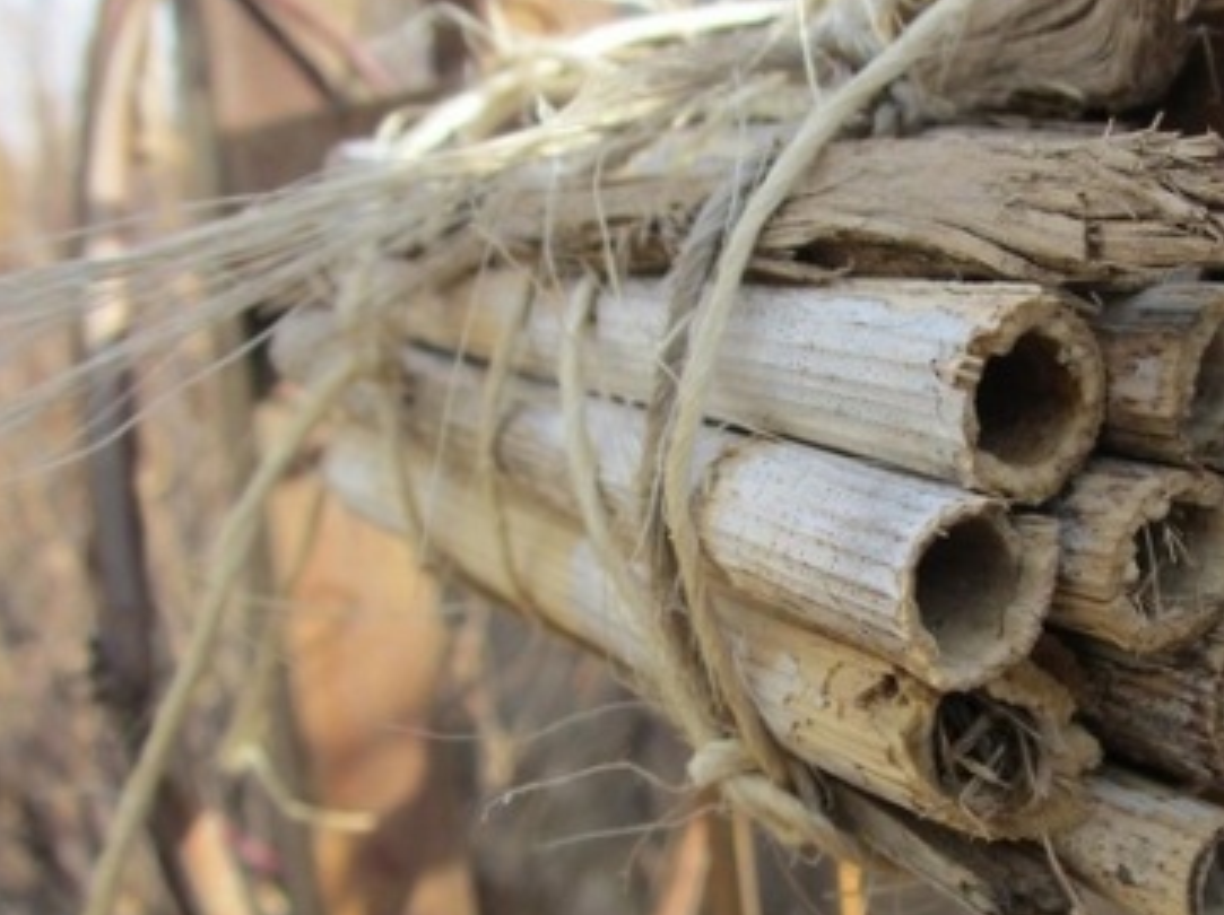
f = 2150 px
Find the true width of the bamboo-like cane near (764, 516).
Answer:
~1.2 centimeters
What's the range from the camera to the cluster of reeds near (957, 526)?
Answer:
~16.2 centimeters
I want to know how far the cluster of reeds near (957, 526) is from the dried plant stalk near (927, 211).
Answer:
~2.5 centimeters
